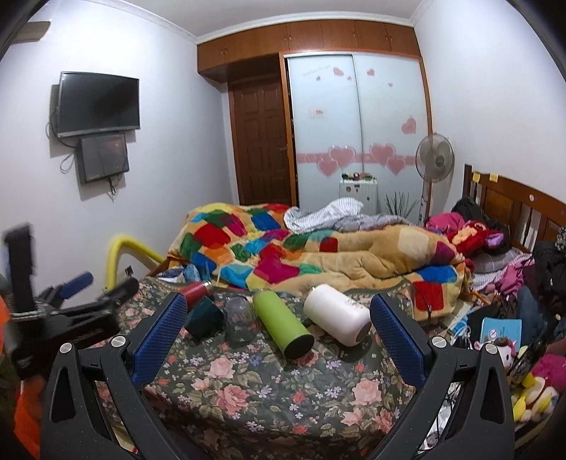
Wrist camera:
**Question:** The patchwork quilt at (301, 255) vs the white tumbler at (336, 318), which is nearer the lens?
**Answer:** white tumbler

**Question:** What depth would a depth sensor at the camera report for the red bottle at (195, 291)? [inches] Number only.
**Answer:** 20.7

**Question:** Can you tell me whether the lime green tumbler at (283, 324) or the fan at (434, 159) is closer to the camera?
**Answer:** lime green tumbler

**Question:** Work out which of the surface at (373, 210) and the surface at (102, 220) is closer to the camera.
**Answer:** surface at (102, 220)

